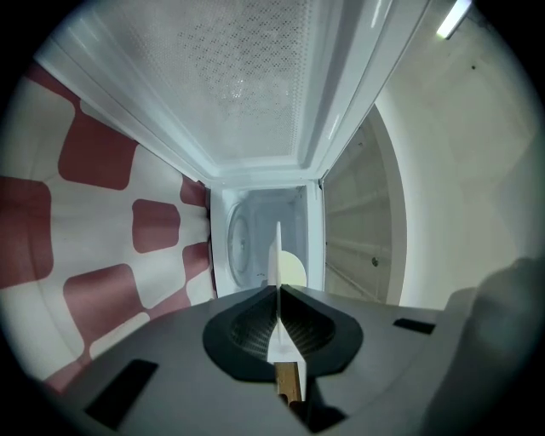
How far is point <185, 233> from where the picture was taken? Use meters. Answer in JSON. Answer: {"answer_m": 0.20}
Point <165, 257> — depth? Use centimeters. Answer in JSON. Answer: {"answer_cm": 15}
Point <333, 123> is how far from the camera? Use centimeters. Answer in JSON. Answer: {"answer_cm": 11}
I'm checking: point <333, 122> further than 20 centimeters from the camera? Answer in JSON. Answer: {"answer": false}
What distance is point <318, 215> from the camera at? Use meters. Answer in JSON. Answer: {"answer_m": 0.25}
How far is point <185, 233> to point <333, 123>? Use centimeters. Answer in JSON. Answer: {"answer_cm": 27}
